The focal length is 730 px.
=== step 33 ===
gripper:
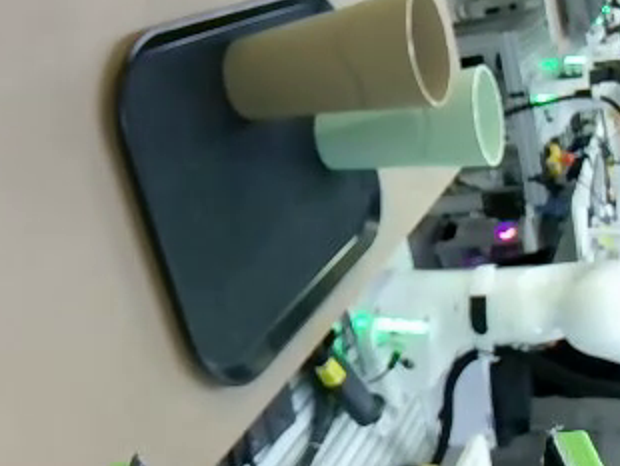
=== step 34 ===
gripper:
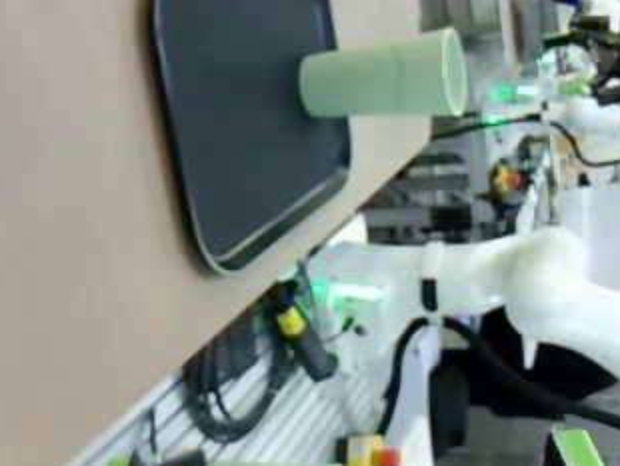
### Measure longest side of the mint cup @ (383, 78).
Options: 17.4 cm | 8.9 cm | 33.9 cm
17.4 cm

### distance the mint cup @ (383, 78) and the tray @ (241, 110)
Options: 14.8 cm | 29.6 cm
14.8 cm

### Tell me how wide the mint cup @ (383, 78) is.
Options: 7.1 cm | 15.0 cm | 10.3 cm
7.1 cm

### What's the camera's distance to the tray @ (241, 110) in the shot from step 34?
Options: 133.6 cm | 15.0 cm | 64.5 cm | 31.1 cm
64.5 cm

